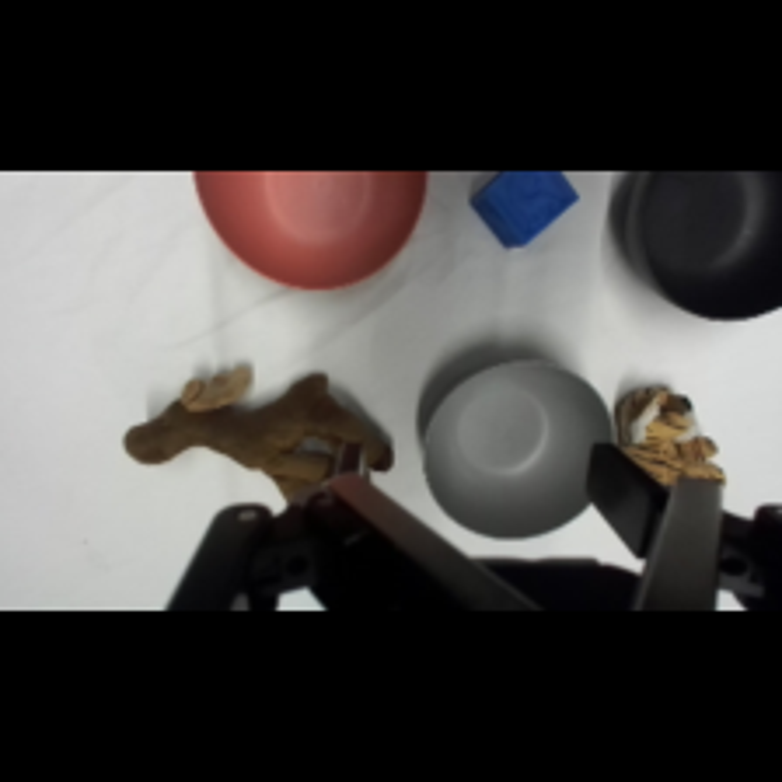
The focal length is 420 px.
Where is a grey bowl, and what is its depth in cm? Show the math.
Position in the image: (507, 452)
Edge pixels: (518, 364), (518, 535)
Size in the image = 535 - 364 = 171 px
Physical size ≈ 16.5 cm
Depth = focal length * physical size / size in the image = 420 * 16.5 / 171 = 40.5 cm
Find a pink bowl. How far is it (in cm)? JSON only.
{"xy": [298, 228], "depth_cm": 37.3}
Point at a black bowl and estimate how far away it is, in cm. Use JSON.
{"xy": [710, 239], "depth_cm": 38.8}
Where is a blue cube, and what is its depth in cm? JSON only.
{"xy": [518, 204], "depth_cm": 33.3}
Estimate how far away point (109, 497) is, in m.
0.437
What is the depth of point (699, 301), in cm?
37.3
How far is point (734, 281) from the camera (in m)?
0.382
